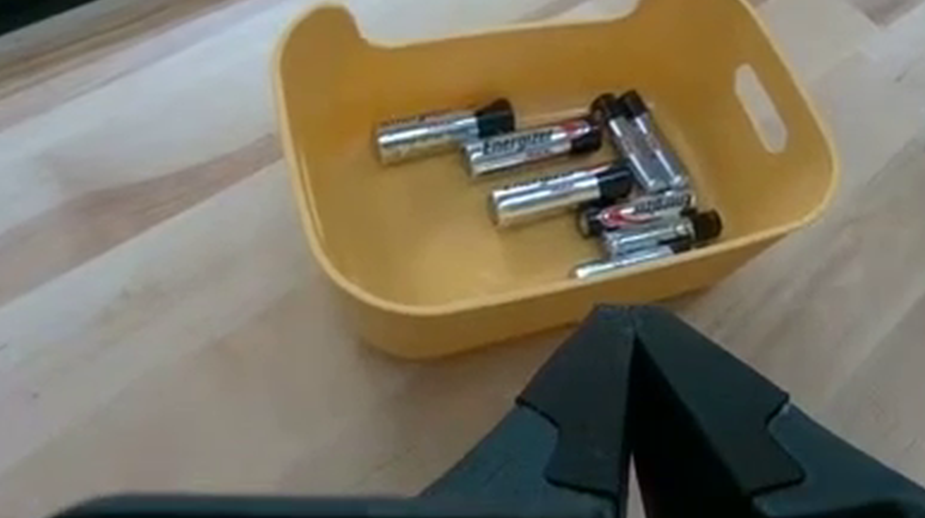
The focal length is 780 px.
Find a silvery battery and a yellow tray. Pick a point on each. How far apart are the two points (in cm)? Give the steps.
Silvery battery: at (646, 211), depth ≈ 26.1 cm
Yellow tray: at (694, 48), depth ≈ 27.3 cm
Offset across the image ≈ 6.0 cm
Depth offset = 27.3 − 26.1 = 1.2 cm
Distance = √(offset across the image² + depth offset²) = √(6.0² + 1.2²) = 6.1 cm
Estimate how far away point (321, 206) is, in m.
0.236
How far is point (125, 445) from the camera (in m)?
0.205
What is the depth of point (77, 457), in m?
0.201
